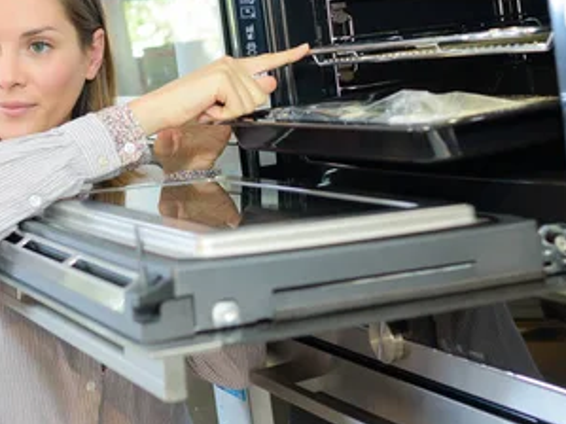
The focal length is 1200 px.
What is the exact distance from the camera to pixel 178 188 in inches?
43.8

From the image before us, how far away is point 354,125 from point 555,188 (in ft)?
0.55

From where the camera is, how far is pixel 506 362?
0.95 m

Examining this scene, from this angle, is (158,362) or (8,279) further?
(8,279)

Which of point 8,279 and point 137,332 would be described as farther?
point 8,279

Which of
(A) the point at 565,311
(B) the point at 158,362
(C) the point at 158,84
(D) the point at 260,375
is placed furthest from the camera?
(C) the point at 158,84

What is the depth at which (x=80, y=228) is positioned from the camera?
91cm

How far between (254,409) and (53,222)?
55 centimetres

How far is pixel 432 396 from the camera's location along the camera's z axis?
104 cm

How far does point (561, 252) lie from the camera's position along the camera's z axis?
86 cm

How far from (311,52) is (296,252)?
0.52 metres

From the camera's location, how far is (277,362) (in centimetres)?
128

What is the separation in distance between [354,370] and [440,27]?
14.6 inches

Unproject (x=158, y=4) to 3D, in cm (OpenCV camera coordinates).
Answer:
(-17, -28, 165)

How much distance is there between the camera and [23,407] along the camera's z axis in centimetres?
114

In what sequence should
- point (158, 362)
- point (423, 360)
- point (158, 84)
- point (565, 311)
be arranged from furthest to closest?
1. point (158, 84)
2. point (423, 360)
3. point (565, 311)
4. point (158, 362)

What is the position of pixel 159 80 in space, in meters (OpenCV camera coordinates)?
(-0.18, -0.19, 1.74)

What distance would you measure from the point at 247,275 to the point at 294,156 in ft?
2.13

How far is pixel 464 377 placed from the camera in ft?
3.29

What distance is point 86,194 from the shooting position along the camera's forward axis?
1045 millimetres

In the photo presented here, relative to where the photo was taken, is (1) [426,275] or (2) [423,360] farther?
(2) [423,360]

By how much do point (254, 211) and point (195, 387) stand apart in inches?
28.8

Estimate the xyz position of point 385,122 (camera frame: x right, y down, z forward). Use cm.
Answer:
(8, -7, 93)
